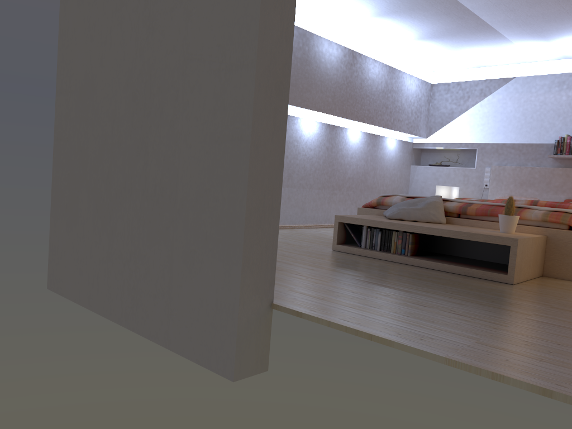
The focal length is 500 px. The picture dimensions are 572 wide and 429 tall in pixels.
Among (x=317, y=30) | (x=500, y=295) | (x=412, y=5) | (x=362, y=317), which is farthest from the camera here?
(x=317, y=30)

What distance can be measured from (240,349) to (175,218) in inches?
28.6

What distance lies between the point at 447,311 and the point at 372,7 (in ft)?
12.1

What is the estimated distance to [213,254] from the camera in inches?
88.7

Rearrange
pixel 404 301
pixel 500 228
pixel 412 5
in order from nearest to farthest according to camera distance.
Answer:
pixel 404 301 < pixel 500 228 < pixel 412 5

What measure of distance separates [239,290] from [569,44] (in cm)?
549

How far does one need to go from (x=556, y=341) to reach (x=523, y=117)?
5.42 meters

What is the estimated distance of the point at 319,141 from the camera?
6.08 m

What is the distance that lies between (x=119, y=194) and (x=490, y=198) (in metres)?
5.53

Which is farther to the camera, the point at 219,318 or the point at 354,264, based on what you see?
the point at 354,264

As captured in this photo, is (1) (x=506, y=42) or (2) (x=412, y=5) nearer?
(2) (x=412, y=5)

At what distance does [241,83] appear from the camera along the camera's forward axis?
6.99ft

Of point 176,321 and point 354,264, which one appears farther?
point 354,264

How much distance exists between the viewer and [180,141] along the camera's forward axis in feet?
7.98

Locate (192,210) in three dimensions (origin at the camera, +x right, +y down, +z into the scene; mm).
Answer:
(-446, -20, 2362)

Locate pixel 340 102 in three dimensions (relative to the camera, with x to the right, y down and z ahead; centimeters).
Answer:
(65, -134, 594)

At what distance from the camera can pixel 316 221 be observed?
20.3ft

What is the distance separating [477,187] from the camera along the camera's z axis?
709cm

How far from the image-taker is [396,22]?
5.42 metres

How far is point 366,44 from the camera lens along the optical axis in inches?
245

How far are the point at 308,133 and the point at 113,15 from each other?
10.8 feet

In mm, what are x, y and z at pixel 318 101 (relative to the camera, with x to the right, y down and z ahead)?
(373, -1290, 5648)

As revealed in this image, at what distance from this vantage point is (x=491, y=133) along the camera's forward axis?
6947 mm
